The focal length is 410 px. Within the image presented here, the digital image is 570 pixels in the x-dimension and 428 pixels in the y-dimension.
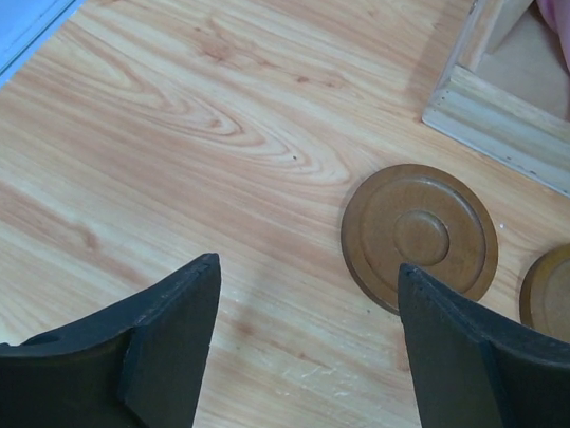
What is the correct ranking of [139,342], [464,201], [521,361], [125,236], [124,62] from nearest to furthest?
[521,361]
[139,342]
[125,236]
[464,201]
[124,62]

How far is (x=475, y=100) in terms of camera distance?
277 mm

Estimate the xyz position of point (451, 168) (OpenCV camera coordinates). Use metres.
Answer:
(0.127, -0.035, 0.307)

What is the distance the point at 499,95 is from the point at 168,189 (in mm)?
232

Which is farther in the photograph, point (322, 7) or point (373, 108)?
point (322, 7)

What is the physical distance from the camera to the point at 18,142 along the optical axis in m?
0.279

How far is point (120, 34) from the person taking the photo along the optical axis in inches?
12.61

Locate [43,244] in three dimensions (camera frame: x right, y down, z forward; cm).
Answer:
(-14.6, 1.9, 25.7)

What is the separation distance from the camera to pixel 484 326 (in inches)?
3.32

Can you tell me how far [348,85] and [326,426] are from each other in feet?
0.800

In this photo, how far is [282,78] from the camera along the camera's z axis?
32.1 centimetres

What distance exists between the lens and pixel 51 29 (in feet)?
1.080

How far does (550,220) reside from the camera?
11.82 inches

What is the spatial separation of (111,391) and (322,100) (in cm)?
27.8

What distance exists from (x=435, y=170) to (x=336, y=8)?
6.67 inches

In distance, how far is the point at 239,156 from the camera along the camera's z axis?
11.53 inches

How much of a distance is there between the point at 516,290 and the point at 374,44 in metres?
0.223

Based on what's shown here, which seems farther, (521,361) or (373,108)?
(373,108)

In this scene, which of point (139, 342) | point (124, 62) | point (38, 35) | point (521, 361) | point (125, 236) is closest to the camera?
point (521, 361)

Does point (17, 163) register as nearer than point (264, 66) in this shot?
Yes

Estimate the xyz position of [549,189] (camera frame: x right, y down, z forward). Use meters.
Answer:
(0.208, -0.019, 0.310)

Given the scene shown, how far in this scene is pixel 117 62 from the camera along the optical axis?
0.311m

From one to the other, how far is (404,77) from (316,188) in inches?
5.06
